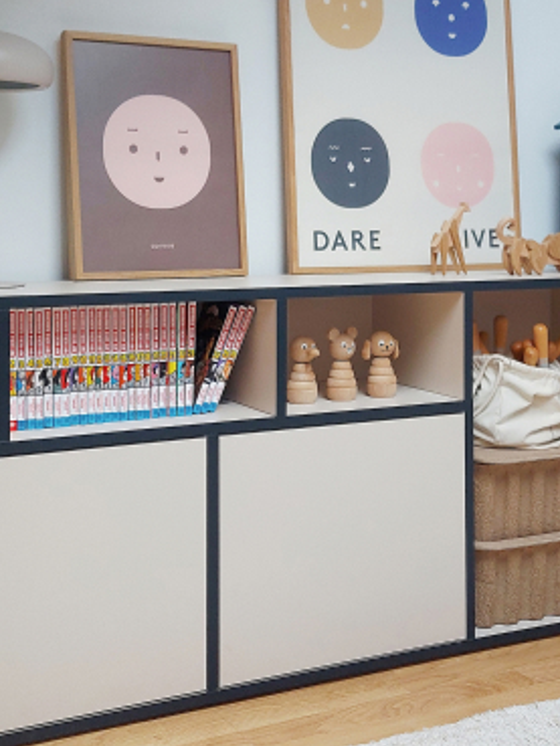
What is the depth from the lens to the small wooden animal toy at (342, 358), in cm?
231.1
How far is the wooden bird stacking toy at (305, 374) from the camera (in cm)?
228.1
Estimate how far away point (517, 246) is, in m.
2.57
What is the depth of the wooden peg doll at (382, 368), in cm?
236.5
